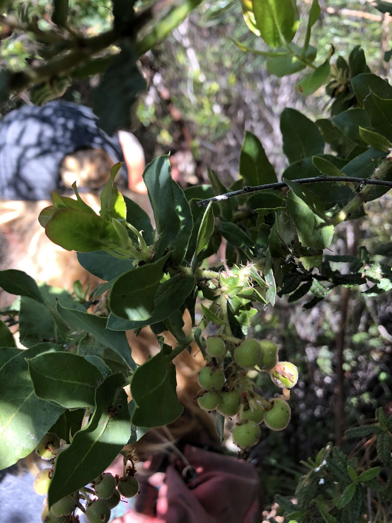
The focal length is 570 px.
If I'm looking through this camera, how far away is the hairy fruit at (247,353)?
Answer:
0.151 metres
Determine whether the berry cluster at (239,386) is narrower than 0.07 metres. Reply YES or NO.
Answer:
YES
